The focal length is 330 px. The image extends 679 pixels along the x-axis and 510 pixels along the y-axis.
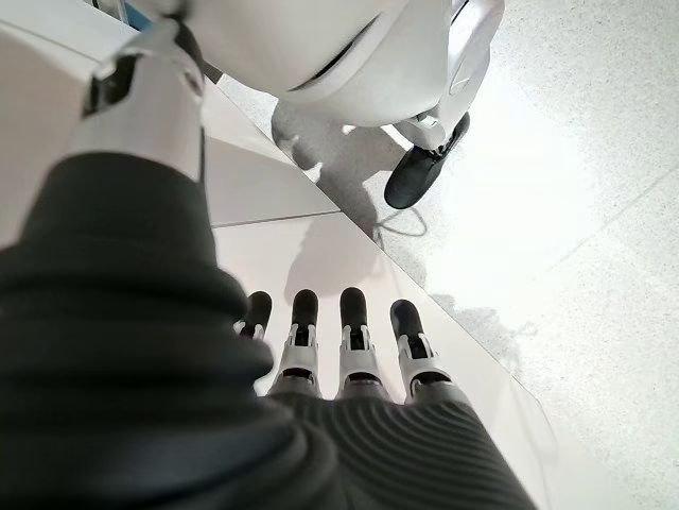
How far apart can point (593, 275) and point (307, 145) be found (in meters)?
0.512

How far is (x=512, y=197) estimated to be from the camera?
0.546 m

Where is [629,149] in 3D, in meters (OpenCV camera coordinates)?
(0.452, -0.125, 0.496)

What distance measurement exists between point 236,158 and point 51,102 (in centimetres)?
18.3

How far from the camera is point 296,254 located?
316mm

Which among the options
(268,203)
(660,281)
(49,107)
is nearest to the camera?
(49,107)

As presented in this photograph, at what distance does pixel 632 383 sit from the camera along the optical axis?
506 millimetres

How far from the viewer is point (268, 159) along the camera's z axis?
0.489m

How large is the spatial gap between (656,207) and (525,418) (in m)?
0.357

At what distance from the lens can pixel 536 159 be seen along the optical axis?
20.97 inches

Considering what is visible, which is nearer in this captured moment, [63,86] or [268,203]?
[63,86]

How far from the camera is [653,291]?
499mm

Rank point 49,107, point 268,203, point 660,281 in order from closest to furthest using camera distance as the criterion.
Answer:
point 49,107 → point 268,203 → point 660,281

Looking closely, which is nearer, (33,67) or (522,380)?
(33,67)

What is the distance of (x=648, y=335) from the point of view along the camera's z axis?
50.1 centimetres

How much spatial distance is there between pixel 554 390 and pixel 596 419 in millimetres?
64

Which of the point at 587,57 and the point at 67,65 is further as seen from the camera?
the point at 587,57

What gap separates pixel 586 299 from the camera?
52.4 cm

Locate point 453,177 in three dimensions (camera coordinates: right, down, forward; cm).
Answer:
(23.2, -9.8, 56.9)

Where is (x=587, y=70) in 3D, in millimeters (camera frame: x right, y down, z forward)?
(396, -242, 504)

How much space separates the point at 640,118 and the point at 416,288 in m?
0.397

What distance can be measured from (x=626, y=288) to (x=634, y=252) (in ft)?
0.179

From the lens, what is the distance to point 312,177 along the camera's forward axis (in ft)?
2.118
